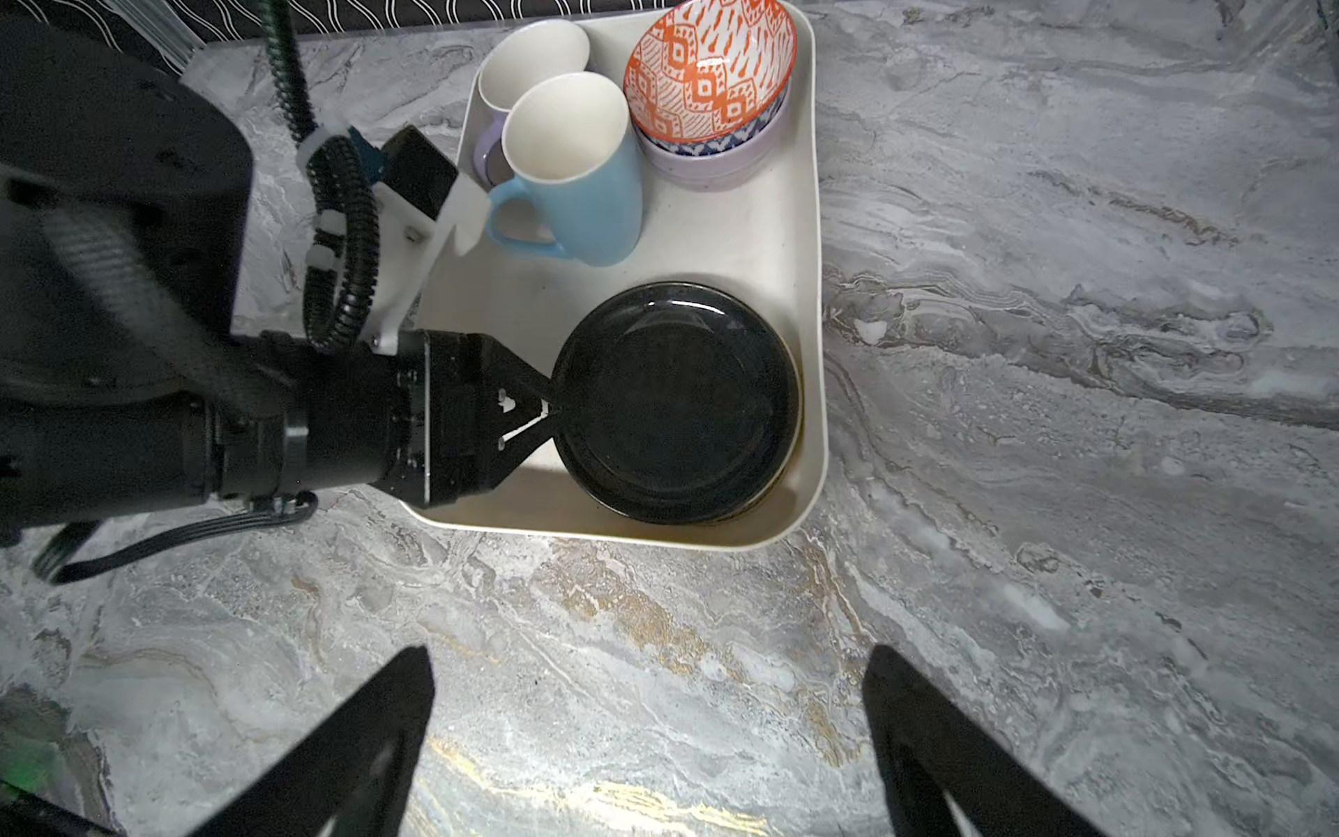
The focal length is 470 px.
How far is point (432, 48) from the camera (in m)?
0.51
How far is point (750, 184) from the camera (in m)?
0.38
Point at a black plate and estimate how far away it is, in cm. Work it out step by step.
Position in the image: (677, 402)
Edges: (677, 282), (677, 524)
Span in pixels = 524 - 282 = 242 px
Physical span ≈ 14.8 cm
Depth = focal length · physical span / span in pixels = 470 · 14.8 / 242 = 28.7 cm
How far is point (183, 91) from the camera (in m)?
0.12
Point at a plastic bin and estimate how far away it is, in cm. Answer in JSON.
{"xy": [724, 239], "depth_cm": 36.9}
